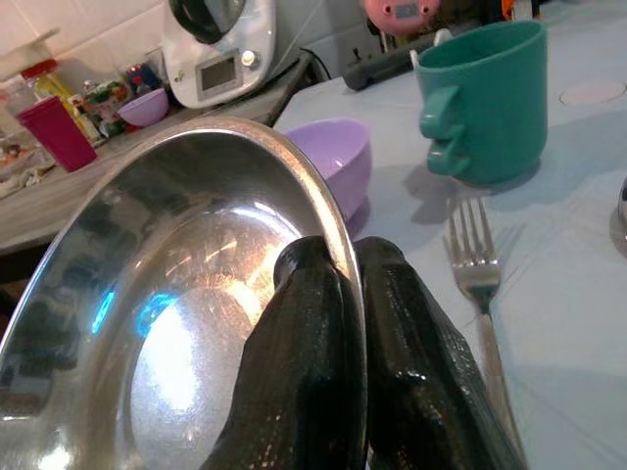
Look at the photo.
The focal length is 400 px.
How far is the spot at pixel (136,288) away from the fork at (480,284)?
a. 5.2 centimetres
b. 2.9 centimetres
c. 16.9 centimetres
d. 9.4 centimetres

c

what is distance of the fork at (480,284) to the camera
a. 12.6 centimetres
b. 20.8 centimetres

b

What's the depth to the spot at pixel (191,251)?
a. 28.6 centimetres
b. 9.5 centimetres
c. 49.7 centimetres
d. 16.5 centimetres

d

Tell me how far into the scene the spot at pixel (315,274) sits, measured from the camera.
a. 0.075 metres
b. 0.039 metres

a

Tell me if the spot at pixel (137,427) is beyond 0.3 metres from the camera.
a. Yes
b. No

b

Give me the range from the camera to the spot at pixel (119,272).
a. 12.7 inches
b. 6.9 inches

b

